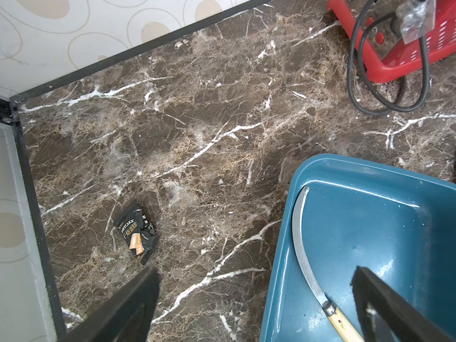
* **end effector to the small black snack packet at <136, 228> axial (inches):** 6.3
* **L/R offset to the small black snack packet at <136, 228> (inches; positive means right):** -7.0
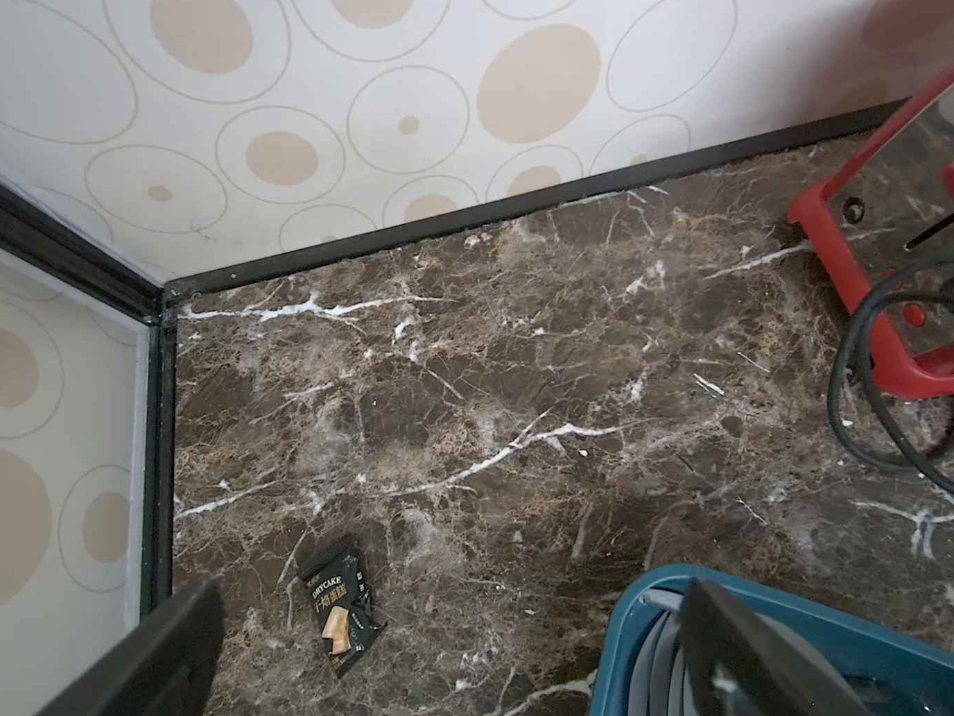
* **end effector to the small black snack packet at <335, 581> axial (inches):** 6.9
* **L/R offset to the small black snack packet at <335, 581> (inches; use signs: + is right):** -3.5
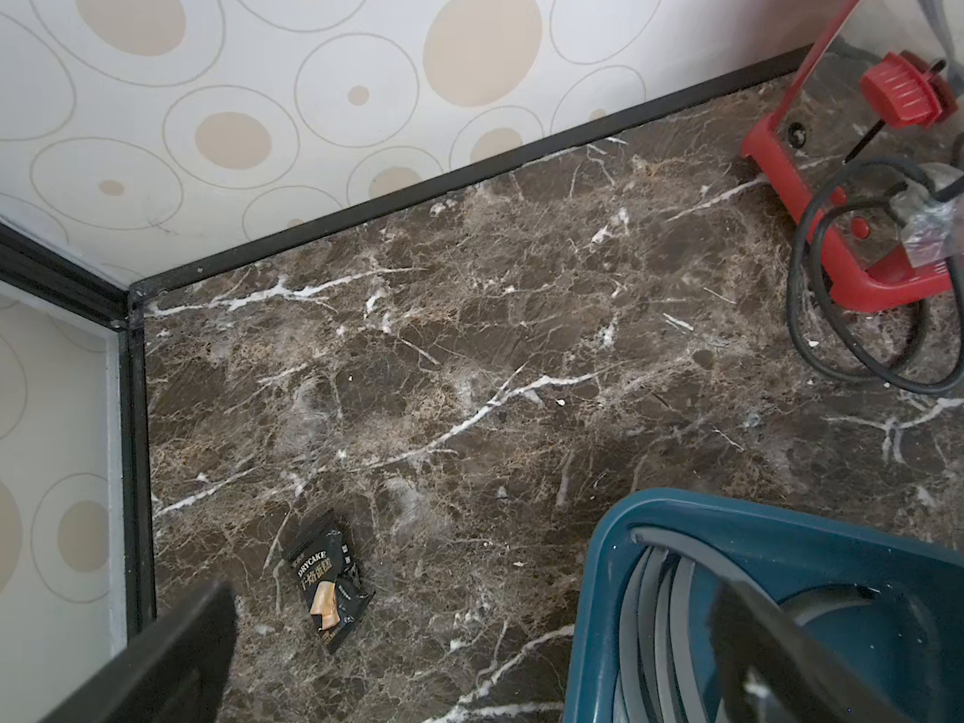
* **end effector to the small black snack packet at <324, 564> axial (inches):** 7.3
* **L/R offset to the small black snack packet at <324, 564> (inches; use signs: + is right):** -4.4
